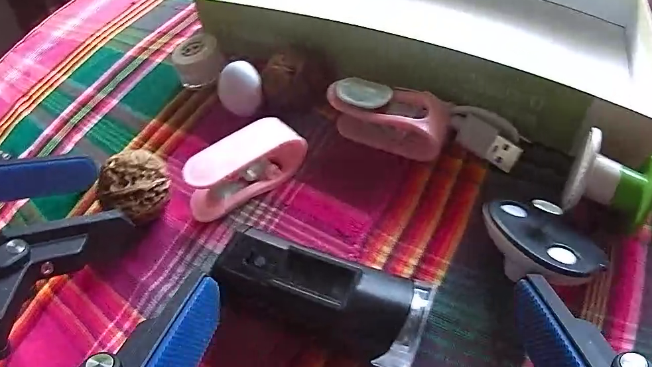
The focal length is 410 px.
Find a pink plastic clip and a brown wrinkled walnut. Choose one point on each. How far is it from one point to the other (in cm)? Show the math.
Pink plastic clip: pixel (255, 158), depth ≈ 14.1 cm
Brown wrinkled walnut: pixel (133, 180), depth ≈ 14.0 cm
Difference across the image ≈ 5.1 cm
Depth difference = 14.1 - 14.0 = 0.1 cm
Distance = √(difference across the image² + depth difference²) = √(5.1² + 0.1²) = 5.1 cm
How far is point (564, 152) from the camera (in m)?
0.163
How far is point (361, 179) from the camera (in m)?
0.161
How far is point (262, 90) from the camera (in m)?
0.175
